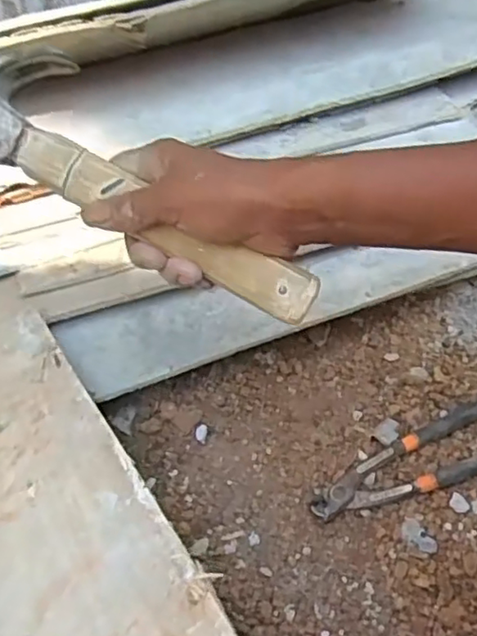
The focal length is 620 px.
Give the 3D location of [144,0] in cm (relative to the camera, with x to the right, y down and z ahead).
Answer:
(-8.8, -30.0, 61.8)

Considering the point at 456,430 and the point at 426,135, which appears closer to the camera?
the point at 456,430

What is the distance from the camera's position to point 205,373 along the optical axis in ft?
1.926

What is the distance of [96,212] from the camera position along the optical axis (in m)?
0.399

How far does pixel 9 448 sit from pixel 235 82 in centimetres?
46.3

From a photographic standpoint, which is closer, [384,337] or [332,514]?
[332,514]

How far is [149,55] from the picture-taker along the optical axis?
759mm

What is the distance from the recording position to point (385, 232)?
37.5cm

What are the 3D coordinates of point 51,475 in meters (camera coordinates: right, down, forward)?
(-0.132, 0.113, 0.446)

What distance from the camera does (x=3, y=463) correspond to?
1.512 ft

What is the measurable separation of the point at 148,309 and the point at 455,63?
0.430m

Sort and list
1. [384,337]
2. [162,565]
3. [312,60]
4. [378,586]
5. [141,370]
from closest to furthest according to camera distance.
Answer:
[162,565]
[378,586]
[141,370]
[384,337]
[312,60]

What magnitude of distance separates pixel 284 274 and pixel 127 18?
0.368 meters

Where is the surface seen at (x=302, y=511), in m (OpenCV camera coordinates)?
(0.054, 0.165, 0.516)

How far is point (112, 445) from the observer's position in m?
0.450

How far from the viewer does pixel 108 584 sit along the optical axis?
0.386m

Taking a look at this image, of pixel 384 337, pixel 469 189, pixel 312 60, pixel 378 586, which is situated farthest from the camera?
pixel 312 60

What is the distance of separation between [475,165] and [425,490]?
0.921 ft

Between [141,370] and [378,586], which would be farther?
[141,370]

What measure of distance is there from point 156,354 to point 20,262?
163mm

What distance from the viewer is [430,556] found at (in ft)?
1.573

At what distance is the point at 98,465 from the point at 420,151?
0.981 feet

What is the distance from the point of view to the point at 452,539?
49.1cm
